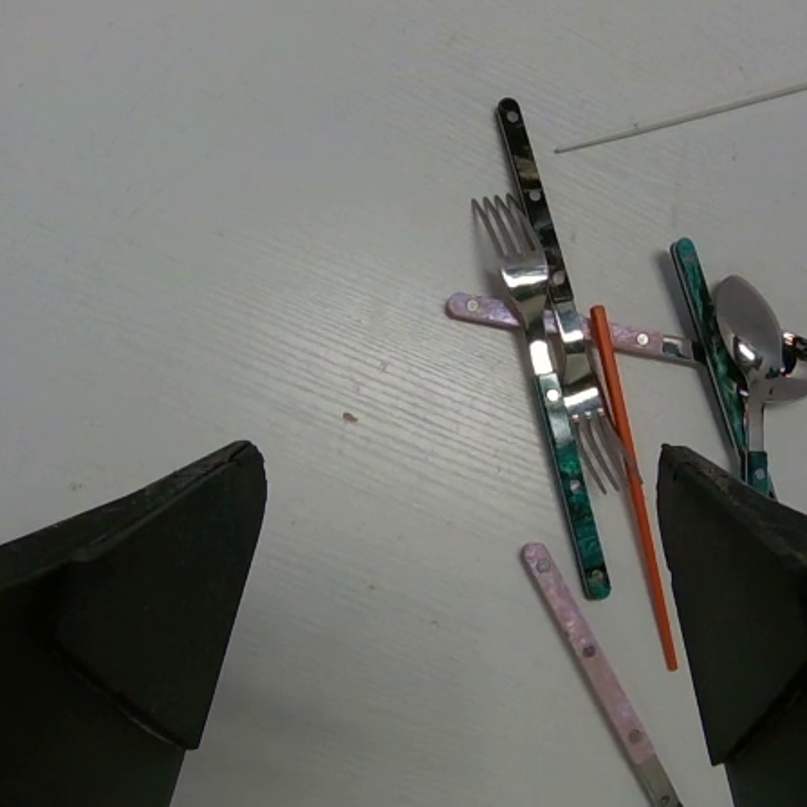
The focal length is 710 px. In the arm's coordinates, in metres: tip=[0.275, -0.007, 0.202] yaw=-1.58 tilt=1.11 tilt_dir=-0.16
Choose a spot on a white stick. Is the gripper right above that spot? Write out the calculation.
White stick: at (714, 107)
Spot straight below the gripper: (354, 497)
Gap right in the picture ≈ 0.199 m
Gap up in the picture ≈ 0.230 m
Picture right, in the arm's axes = (cos(yaw), sin(yaw)) = (cos(-1.58), sin(-1.58)) = (-0.009, -1.000)
Picture up, in the arm's axes = (-sin(yaw), cos(yaw)) = (1.000, -0.009)
Move = gap right * picture right + gap up * picture up = 0.199 * (-0.009, -1.000) + 0.230 * (1.000, -0.009) = (0.228, -0.201) m
Goal = tip + move = (0.275, -0.007) + (0.228, -0.201) = (0.503, -0.208) m
Distance to move = sqrt(0.228^2 + (-0.201)^2) = 0.304 m
Lined up (within 0.02 m)? 0.304 >= 0.02, so no
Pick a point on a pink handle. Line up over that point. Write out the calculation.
Pink handle: at (589, 645)
Spot straight below the gripper: (354, 497)
Gap right in the picture ≈ 0.114 m
Gap up in the picture ≈ -0.068 m
Picture right, in the arm's axes = (cos(yaw), sin(yaw)) = (cos(-1.58), sin(-1.58)) = (-0.009, -1.000)
Picture up, in the arm's axes = (-sin(yaw), cos(yaw)) = (1.000, -0.009)
Move = gap right * picture right + gap up * picture up = 0.114 * (-0.009, -1.000) + (-0.068) * (1.000, -0.009) = (-0.069, -0.113) m
Goal = tip + move = (0.275, -0.007) + (-0.069, -0.113) = (0.206, -0.120) m
Distance to move = sqrt((-0.069)^2 + (-0.113)^2) = 0.132 m
Lined up to begin with (within 0.02 m)? 0.132 >= 0.02, so no
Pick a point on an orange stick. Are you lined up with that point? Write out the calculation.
Orange stick: at (634, 491)
Spot straight below the gripper: (354, 497)
Gap right in the picture ≈ 0.140 m
Gap up in the picture ≈ 0.005 m
Picture right, in the arm's axes = (cos(yaw), sin(yaw)) = (cos(-1.58), sin(-1.58)) = (-0.009, -1.000)
Picture up, in the arm's axes = (-sin(yaw), cos(yaw)) = (1.000, -0.009)
Move = gap right * picture right + gap up * picture up = 0.140 * (-0.009, -1.000) + 0.005 * (1.000, -0.009) = (0.004, -0.140) m
Goal = tip + move = (0.275, -0.007) + (0.004, -0.140) = (0.279, -0.147) m
Distance to move = sqrt(0.004^2 + (-0.140)^2) = 0.140 m
Lined up (within 0.02 m)? 0.140 >= 0.02, so no
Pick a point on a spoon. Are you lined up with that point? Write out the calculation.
Spoon: at (753, 331)
Spot straight below the gripper: (354, 497)
Gap right in the picture ≈ 0.203 m
Gap up in the picture ≈ 0.090 m
Picture right, in the arm's axes = (cos(yaw), sin(yaw)) = (cos(-1.58), sin(-1.58)) = (-0.009, -1.000)
Picture up, in the arm's axes = (-sin(yaw), cos(yaw)) = (1.000, -0.009)
Move = gap right * picture right + gap up * picture up = 0.203 * (-0.009, -1.000) + 0.090 * (1.000, -0.009) = (0.088, -0.204) m
Goal = tip + move = (0.275, -0.007) + (0.088, -0.204) = (0.363, -0.211) m
Distance to move = sqrt(0.088^2 + (-0.204)^2) = 0.222 m
Lined up (within 0.02 m)? 0.222 >= 0.02, so no
